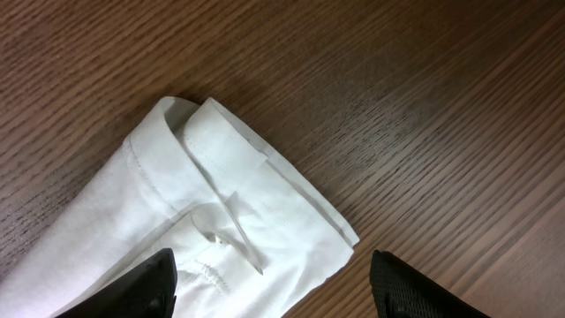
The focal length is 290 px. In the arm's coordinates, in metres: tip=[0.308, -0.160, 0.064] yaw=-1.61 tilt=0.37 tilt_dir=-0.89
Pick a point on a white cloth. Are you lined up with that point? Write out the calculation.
White cloth: at (197, 193)
Going straight down, the gripper lands at: (244, 195)
Gap right in the picture ≈ -0.026 m
Gap up in the picture ≈ 0.004 m
Picture right, in the arm's axes = (cos(yaw), sin(yaw)) = (cos(-1.61), sin(-1.61)) = (-0.039, -0.999)
Picture up, in the arm's axes = (-sin(yaw), cos(yaw)) = (0.999, -0.039)
Move = gap right × picture right + gap up × picture up = -0.026 × (-0.039, -0.999) + 0.004 × (0.999, -0.039) = (0.005, 0.026) m
Goal = tip + move = (0.308, -0.160) + (0.005, 0.026) = (0.313, -0.134) m
Length of the move = √(0.005² + 0.026²) = 0.026 m
Lined up (within 0.02 m)? 0.026 ≥ 0.02, so no
